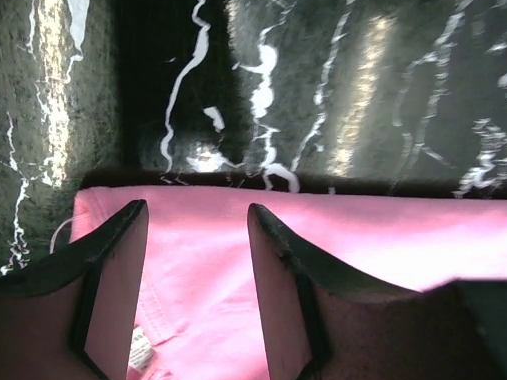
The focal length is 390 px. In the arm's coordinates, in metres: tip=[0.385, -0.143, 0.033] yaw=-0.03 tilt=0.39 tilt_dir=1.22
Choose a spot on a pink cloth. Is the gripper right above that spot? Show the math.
Pink cloth: pixel (197, 310)
Going straight down, the gripper lands at: (192, 191)
Gap right in the picture ~ 0.002 m
Gap up in the picture ~ -0.063 m
Picture right, in the arm's axes = (cos(yaw), sin(yaw)) = (cos(-0.03), sin(-0.03)) = (1.000, -0.030)
Picture up, in the arm's axes = (-sin(yaw), cos(yaw)) = (0.030, 1.000)
Move = gap right * picture right + gap up * picture up = 0.002 * (1.000, -0.030) + (-0.063) * (0.030, 1.000) = (0.000, -0.063) m
New position = tip + move = (0.385, -0.143) + (0.000, -0.063) = (0.385, -0.206) m
Distance to move = sqrt(0.000**2 + (-0.063)**2) = 0.063 m
Lined up (within 0.02 m)? 0.063 >= 0.02, so no
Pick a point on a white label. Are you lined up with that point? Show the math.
White label: pixel (142, 351)
Going straight down, the gripper lands at: (192, 191)
Gap right in the picture ~ -0.027 m
Gap up in the picture ~ -0.103 m
Picture right, in the arm's axes = (cos(yaw), sin(yaw)) = (cos(-0.03), sin(-0.03)) = (1.000, -0.030)
Picture up, in the arm's axes = (-sin(yaw), cos(yaw)) = (0.030, 1.000)
Move = gap right * picture right + gap up * picture up = -0.027 * (1.000, -0.030) + (-0.103) * (0.030, 1.000) = (-0.030, -0.102) m
New position = tip + move = (0.385, -0.143) + (-0.030, -0.102) = (0.355, -0.245) m
Distance to move = sqrt((-0.030)**2 + (-0.102)**2) = 0.106 m
Lined up (within 0.02 m)? 0.106 >= 0.02, so no
